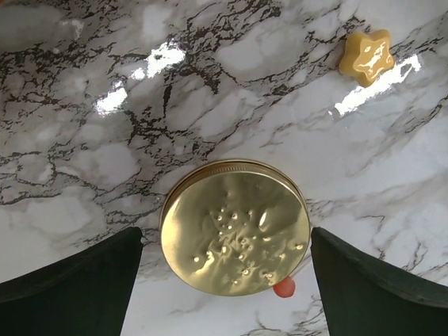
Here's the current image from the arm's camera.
the orange star @ (366, 59) z-depth	131 mm
gripper advance to level with the gold lid @ (235, 221)	14 mm
the orange star @ (366, 59) left or right of hand	right
the gold lid @ (235, 221) lateral position vs fingertips	6 mm right
